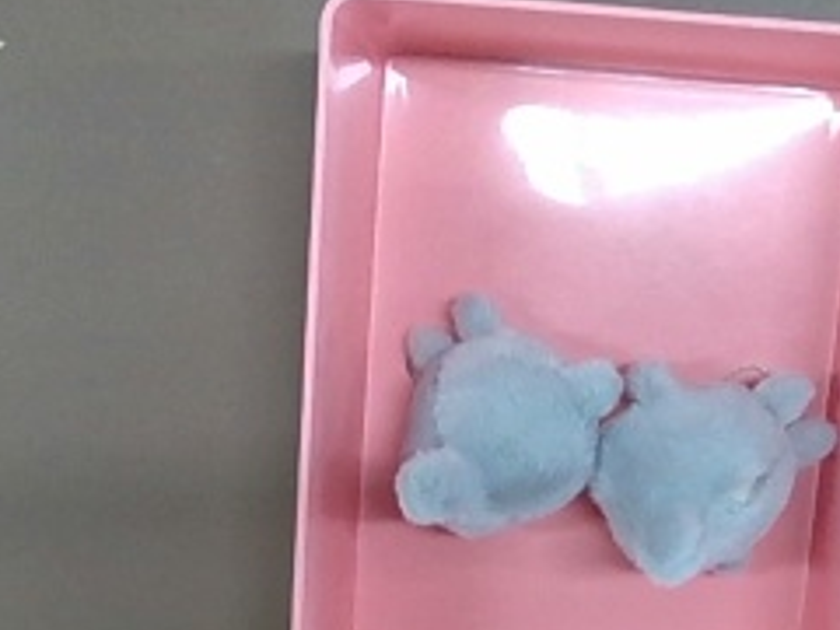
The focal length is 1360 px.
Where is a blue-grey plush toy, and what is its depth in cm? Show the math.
Location: (502, 446)
Endpoints: (453, 530), (525, 336)
Size in pixels = √((525 − 453)² + (530 − 336)²) = 207 px
Actual size ≈ 9.3 cm
Distance = focal length × actual size ÷ size in pixels = 1360 × 9.3 ÷ 207 = 61.1 cm
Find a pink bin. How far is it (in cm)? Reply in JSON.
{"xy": [680, 190], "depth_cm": 62.6}
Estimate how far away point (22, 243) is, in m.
0.639
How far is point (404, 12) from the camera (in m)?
0.542
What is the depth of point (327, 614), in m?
0.616
